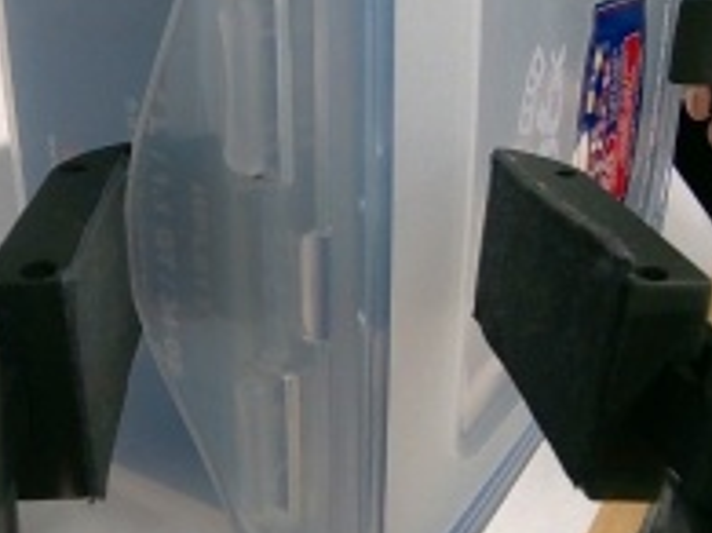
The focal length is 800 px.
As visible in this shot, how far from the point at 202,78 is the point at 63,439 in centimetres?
4.7

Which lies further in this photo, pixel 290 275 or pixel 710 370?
pixel 290 275

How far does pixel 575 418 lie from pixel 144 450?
8.1cm

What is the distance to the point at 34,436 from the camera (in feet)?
0.26

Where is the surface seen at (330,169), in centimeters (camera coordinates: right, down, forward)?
(-0.3, -1.2, 9.6)

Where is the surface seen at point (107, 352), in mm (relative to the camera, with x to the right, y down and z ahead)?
(-29, 10, 91)

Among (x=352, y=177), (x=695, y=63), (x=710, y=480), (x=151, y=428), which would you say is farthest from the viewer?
(x=695, y=63)

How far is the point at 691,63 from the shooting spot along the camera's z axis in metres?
0.22

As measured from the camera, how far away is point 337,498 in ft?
0.37

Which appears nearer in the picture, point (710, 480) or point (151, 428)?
point (710, 480)

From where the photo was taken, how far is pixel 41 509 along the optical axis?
140 millimetres

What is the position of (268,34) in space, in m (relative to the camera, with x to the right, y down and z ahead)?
(-0.010, -0.027, 0.092)

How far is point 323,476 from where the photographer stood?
0.11 meters

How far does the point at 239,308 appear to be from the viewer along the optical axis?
0.11 m

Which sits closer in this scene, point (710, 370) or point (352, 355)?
point (710, 370)

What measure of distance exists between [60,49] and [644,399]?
0.321 ft

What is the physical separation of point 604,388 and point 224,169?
0.168 feet

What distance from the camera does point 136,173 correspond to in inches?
4.20

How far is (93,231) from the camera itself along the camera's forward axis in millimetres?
88

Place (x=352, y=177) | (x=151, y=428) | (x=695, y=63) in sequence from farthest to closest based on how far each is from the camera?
(x=695, y=63), (x=151, y=428), (x=352, y=177)

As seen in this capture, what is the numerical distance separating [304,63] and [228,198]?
0.068ft

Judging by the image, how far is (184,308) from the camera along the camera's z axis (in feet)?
0.36
